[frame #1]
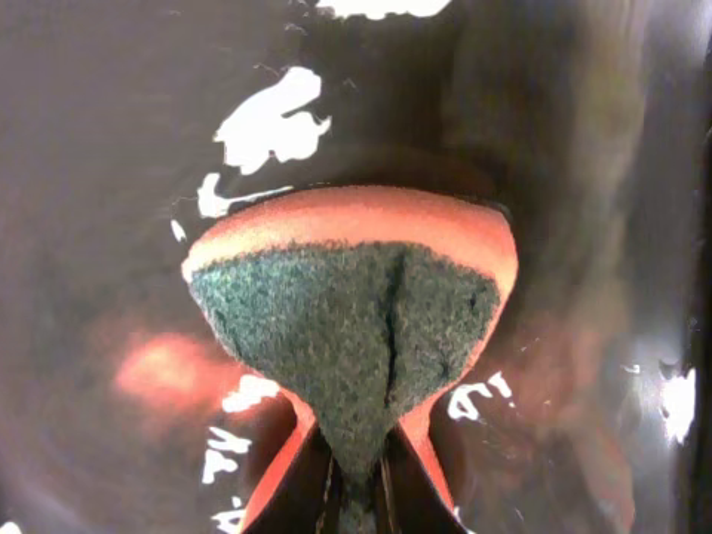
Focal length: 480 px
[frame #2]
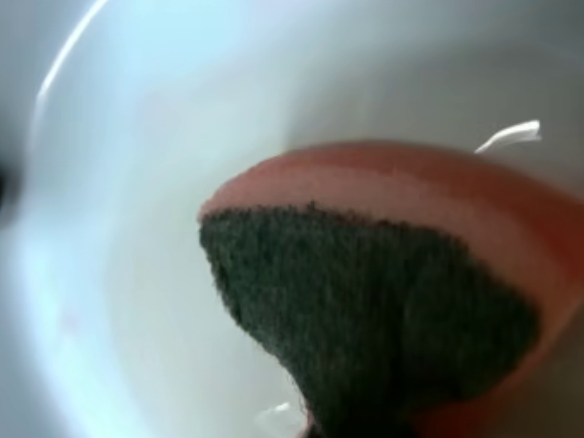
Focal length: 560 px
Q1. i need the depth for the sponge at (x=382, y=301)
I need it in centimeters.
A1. 8.0 cm

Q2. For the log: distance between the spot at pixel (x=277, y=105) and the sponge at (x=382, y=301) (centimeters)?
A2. 4.2 cm

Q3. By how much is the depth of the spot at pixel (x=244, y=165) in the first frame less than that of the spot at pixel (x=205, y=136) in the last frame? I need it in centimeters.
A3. 2.4 cm

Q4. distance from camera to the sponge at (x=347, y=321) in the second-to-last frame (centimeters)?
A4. 6.9 cm

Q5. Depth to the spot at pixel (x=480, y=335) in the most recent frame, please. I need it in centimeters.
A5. 7.9 cm

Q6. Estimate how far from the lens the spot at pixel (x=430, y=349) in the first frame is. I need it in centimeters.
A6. 7.1 cm

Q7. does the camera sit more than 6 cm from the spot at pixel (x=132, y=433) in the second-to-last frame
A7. Yes

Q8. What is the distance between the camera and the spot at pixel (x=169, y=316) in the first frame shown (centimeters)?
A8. 10.0 cm

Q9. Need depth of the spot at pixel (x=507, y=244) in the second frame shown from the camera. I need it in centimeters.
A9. 8.1 cm

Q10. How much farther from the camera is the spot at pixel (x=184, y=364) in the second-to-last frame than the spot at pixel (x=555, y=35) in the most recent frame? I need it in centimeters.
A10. 2.3 cm

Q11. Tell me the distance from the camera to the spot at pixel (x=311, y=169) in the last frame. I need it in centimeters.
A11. 9.6 cm

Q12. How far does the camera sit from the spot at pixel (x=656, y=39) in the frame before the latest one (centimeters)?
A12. 7.8 cm

